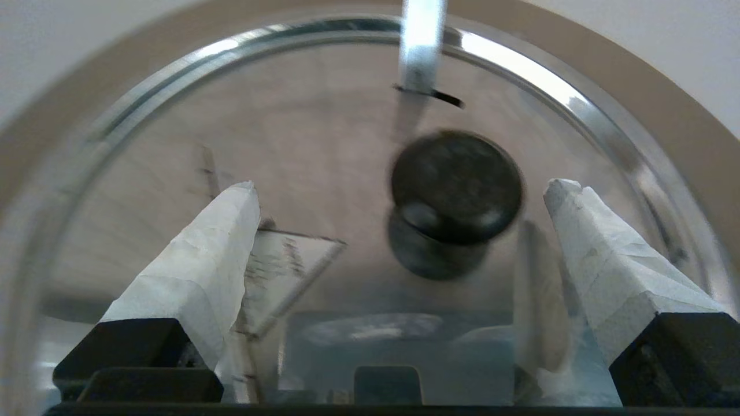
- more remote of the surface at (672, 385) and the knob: the knob
